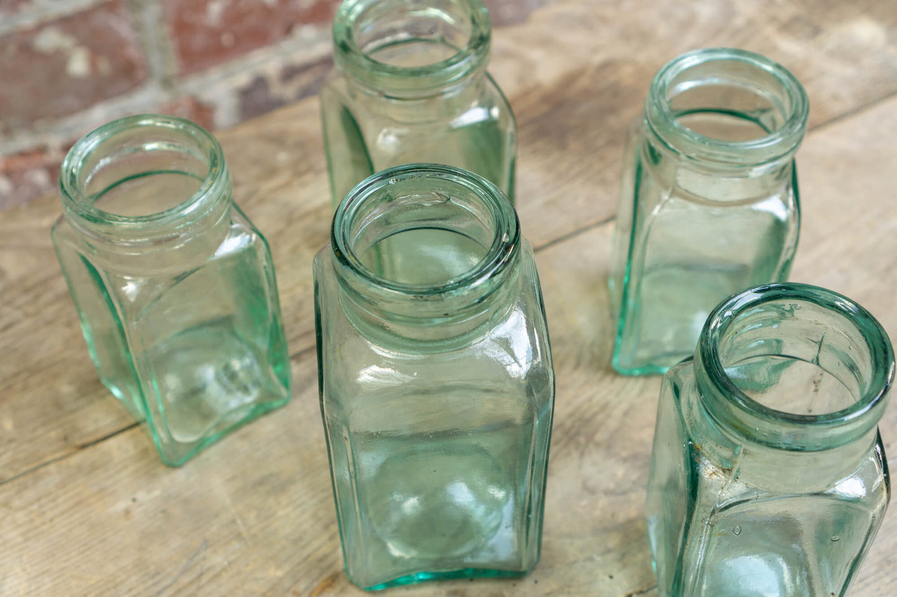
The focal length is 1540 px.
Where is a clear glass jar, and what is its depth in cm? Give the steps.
Position in the image: (432, 379)
Edges: (421, 164), (443, 576)
Span in the image = sqrt((443 - 421)^2 + (576 - 164)^2) = 413 px
Physical span: about 12.1 cm
Distance from the camera = focal length * physical span / span in the image = 1540 * 12.1 / 413 = 45.1 cm
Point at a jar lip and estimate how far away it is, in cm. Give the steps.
Position in the image: (437, 172)
Edges: (332, 224), (518, 233)
Span in the image = sqrt((518 - 332)^2 + (233 - 224)^2) = 186 px
Physical span: about 5.2 cm
Distance from the camera = focal length * physical span / span in the image = 1540 * 5.2 / 186 = 43.1 cm
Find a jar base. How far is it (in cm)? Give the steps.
Position in the image: (447, 576)
Edges: (349, 579), (528, 570)
Span in the image = sqrt((528 - 349)^2 + (579 - 570)^2) = 179 px
Physical span: about 5.7 cm
Distance from the camera = focal length * physical span / span in the image = 1540 * 5.7 / 179 = 49.0 cm
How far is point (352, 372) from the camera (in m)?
0.44
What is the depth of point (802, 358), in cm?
46.1
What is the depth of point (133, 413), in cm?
53.0
